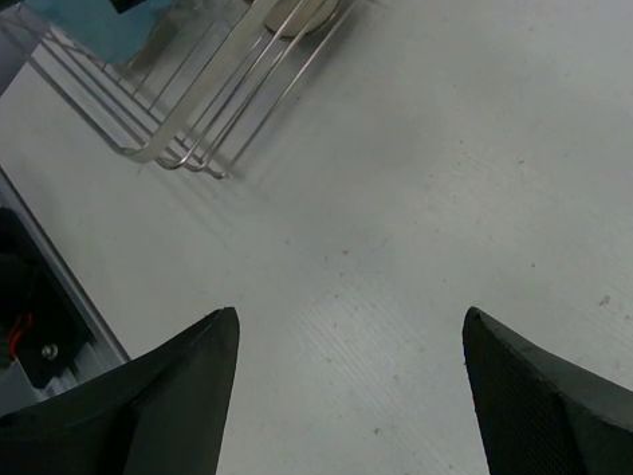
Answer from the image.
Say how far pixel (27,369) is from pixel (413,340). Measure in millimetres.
Approximately 350mm.
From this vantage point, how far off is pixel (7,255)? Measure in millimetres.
Approximately 504mm.
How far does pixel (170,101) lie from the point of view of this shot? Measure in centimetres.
Approximately 49.5cm.
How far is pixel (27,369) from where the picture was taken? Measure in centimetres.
Approximately 47.7cm.
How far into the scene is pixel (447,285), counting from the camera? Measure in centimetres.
Approximately 33.5cm.
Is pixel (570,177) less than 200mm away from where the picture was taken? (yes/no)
No.
